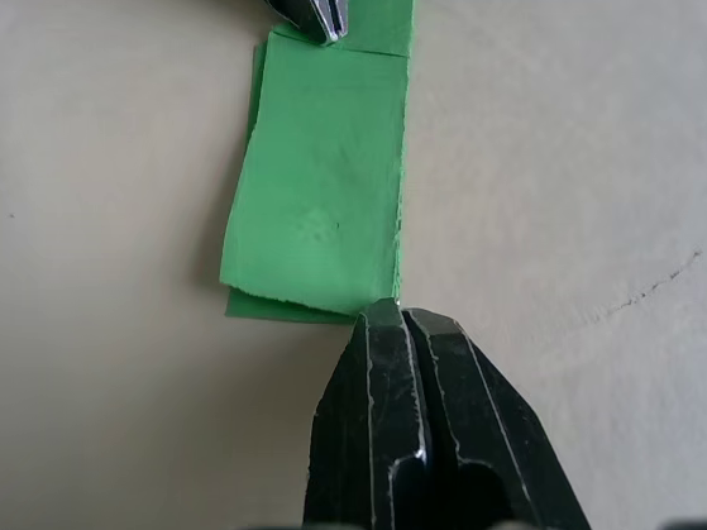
Q1. how much behind the spot at (71, 281) is the spot at (273, 18)
A1. About 3.3 centimetres

Q2. Under 5 centimetres from the camera, the spot at (75, 387)?
A2. No

Q3. What's the camera's distance to the spot at (177, 166)?
A3. About 11.5 centimetres

Q4. Where along the depth axis is the spot at (634, 464), counting from the camera?
A4. About 10.1 centimetres

Q5. Q: distance between the spot at (177, 166) and the spot at (634, 464)?
A5. About 11.9 centimetres

